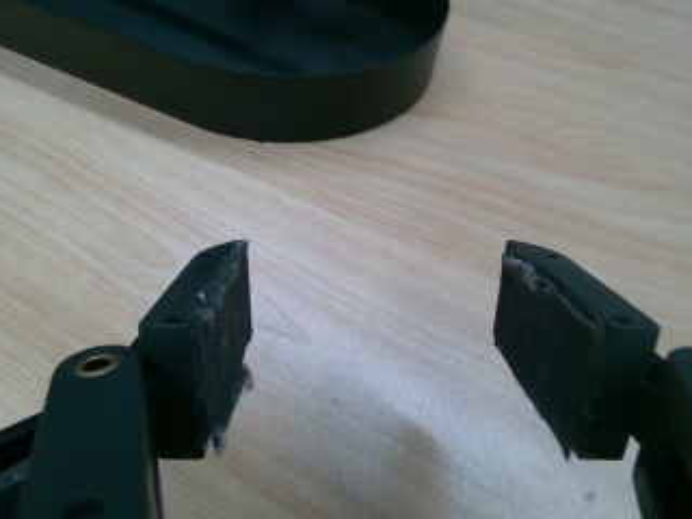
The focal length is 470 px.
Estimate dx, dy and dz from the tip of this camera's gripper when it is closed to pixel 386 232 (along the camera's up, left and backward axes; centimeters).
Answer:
(1.6, -0.8, -5.6)

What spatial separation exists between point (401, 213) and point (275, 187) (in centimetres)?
4.8

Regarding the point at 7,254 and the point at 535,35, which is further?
the point at 535,35

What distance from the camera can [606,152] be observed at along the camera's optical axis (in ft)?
0.691

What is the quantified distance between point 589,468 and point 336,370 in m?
0.071

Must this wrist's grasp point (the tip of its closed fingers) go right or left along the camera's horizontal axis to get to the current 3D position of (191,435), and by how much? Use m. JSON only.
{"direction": "left", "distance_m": 0.030}

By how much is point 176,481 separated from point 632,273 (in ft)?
0.527

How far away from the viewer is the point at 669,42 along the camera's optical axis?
285 millimetres

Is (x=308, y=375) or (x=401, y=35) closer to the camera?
(x=308, y=375)

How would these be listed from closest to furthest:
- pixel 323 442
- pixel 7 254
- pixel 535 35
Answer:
pixel 323 442 → pixel 7 254 → pixel 535 35

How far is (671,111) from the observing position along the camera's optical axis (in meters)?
0.237

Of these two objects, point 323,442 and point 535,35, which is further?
point 535,35

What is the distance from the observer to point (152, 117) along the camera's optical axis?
0.641 feet

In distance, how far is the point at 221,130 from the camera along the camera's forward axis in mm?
190

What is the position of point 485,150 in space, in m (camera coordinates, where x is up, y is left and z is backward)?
(0.047, -0.060, -0.203)

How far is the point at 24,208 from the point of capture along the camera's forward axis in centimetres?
15.9

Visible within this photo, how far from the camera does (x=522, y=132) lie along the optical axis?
0.213 metres

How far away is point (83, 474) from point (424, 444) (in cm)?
9.4

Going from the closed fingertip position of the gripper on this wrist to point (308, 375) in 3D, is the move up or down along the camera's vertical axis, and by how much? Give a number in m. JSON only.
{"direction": "down", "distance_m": 0.026}

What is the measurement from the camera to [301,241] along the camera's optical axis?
16.2 cm

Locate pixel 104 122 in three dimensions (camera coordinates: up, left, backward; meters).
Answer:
(0.057, 0.099, -0.191)

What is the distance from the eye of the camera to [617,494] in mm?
121

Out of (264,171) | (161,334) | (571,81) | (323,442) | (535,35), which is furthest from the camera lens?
(535,35)

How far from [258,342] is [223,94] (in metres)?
0.098

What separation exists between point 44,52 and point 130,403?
0.214 m

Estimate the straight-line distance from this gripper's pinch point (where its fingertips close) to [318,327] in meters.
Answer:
0.036

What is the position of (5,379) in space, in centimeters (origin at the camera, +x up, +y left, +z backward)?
(-3.2, 9.1, -12.3)
